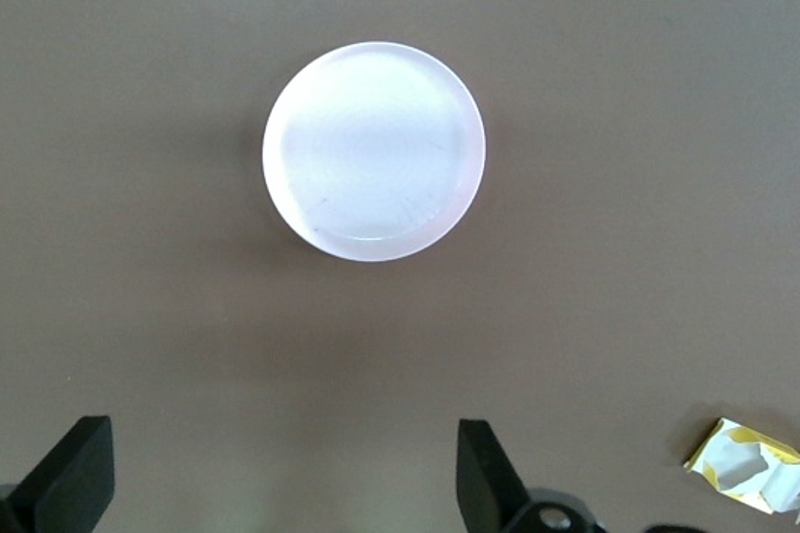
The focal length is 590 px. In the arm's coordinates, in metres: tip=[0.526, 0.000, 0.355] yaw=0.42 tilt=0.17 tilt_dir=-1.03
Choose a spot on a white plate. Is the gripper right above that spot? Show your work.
White plate: at (372, 151)
Where the gripper would land: (304, 173)
Gap right in the image ≈ 0.058 m
Gap up in the image ≈ 0.019 m
Image right, in the arm's axes = (cos(yaw), sin(yaw)) = (cos(0.42), sin(0.42)) = (0.913, 0.408)
Image up, in the arm's axes = (-sin(yaw), cos(yaw)) = (-0.408, 0.913)
Move = gap right * image right + gap up * image up = 0.058 * (0.913, 0.408) + 0.019 * (-0.408, 0.913) = (0.045, 0.041) m
Goal = tip + move = (0.526, 0.000) + (0.045, 0.041) = (0.571, 0.041) m
Length of the move = sqrt(0.045^2 + 0.041^2) = 0.061 m
Lined up (within 0.02 m)? 0.061 >= 0.02, so no
